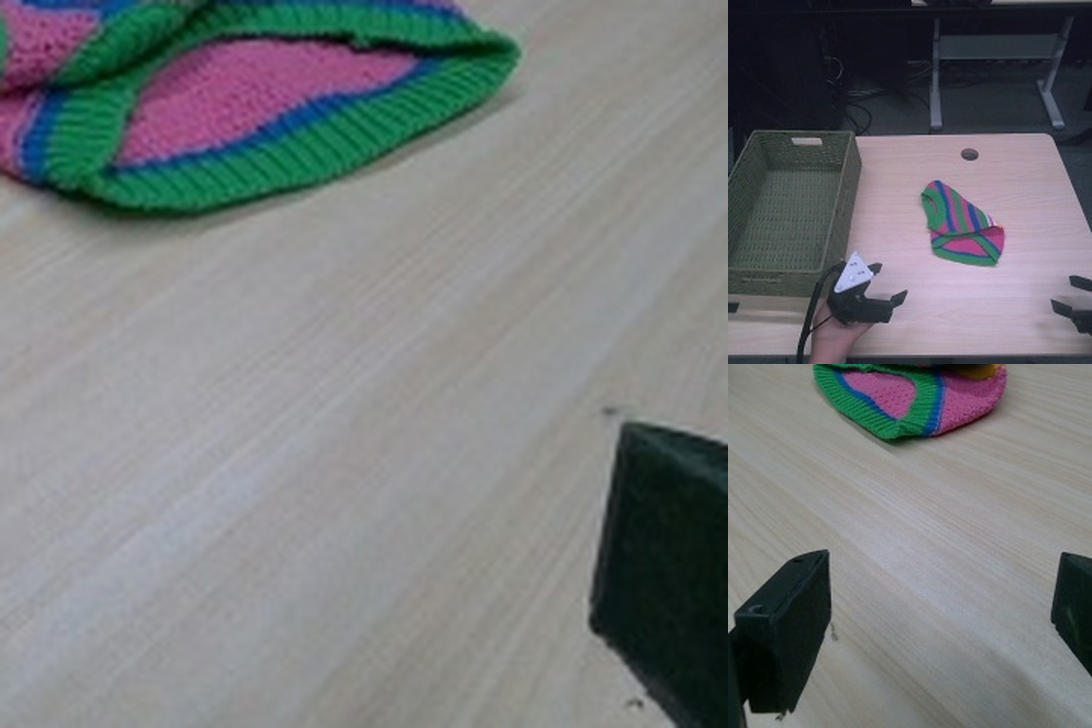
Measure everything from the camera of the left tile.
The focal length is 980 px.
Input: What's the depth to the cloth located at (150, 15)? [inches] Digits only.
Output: 9.8
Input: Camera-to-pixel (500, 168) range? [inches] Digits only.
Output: 10.8
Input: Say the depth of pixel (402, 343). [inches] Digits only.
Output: 8.6
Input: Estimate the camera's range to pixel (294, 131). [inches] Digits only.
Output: 10.2
